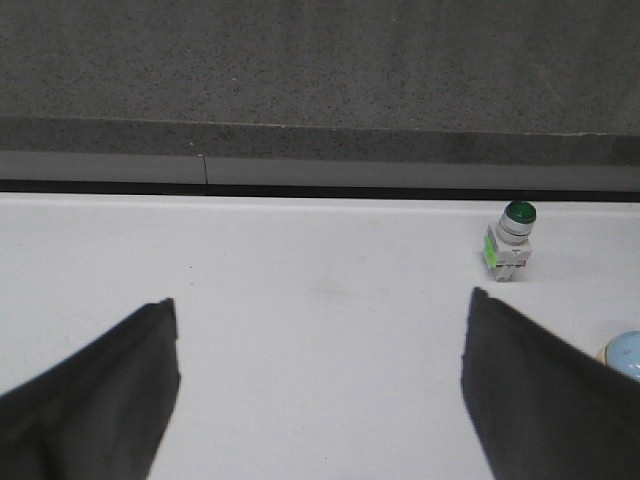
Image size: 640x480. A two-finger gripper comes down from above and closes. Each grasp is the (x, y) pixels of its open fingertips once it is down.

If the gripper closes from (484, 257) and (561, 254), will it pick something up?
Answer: No

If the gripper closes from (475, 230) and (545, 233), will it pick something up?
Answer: Yes

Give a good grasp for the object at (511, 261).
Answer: [[474, 234], [546, 230]]

